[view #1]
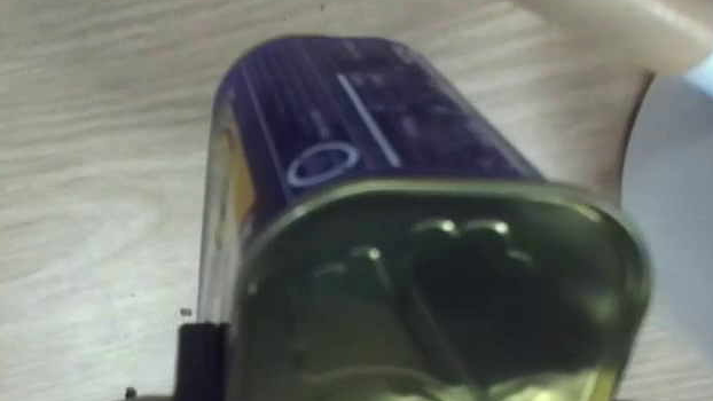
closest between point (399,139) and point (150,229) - Point (399,139)
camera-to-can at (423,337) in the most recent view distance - 12.0 cm
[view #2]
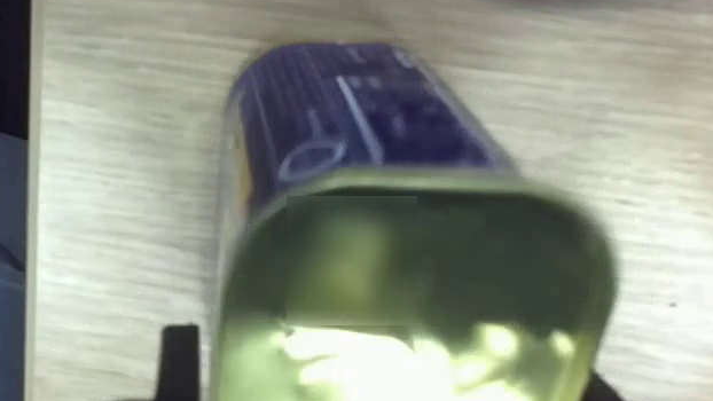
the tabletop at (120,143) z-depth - 19.0 cm
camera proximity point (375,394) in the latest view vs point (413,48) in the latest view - Point (375,394) in the latest view
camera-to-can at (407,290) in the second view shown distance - 11.8 cm
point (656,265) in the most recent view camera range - 22.4 cm
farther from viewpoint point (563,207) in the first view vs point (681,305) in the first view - Point (681,305) in the first view
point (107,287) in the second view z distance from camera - 20.5 cm
